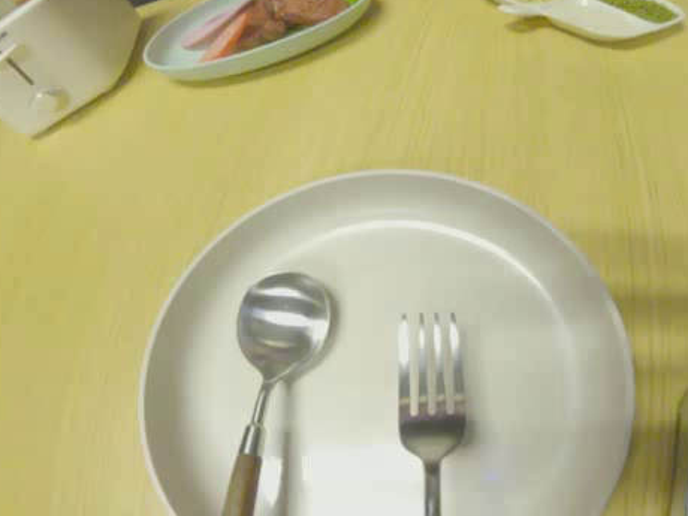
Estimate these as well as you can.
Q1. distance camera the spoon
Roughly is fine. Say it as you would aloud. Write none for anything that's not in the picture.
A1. sixteen centimetres

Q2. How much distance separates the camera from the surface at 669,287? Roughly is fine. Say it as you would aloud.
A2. twenty-one centimetres

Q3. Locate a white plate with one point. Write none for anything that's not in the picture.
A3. 522,258

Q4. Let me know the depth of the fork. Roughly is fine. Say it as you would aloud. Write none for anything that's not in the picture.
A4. eighteen centimetres

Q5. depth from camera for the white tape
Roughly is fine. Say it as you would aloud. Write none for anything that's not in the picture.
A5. none

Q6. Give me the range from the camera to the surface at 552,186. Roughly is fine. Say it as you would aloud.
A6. twenty-six centimetres

